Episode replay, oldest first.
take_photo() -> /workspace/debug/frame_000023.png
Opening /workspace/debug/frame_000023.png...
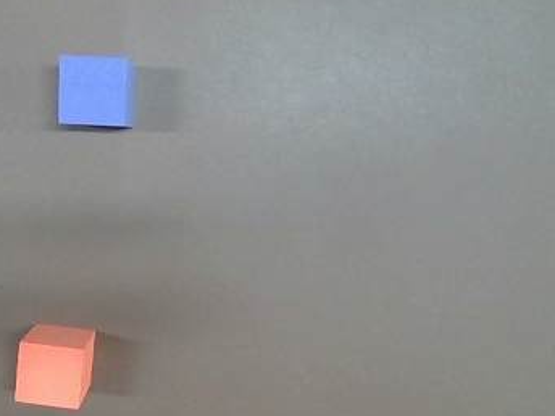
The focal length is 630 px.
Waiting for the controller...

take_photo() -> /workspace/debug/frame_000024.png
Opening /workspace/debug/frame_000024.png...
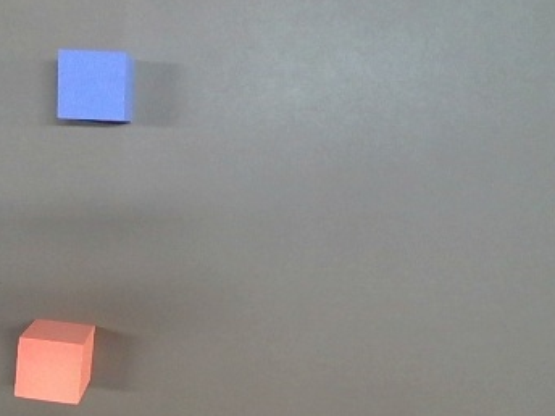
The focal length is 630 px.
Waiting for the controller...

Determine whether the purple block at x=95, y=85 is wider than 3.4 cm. yes
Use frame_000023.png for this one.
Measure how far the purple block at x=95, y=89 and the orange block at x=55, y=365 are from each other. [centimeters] 25.7 cm
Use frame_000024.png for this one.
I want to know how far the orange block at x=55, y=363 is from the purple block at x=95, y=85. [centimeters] 25.8 cm
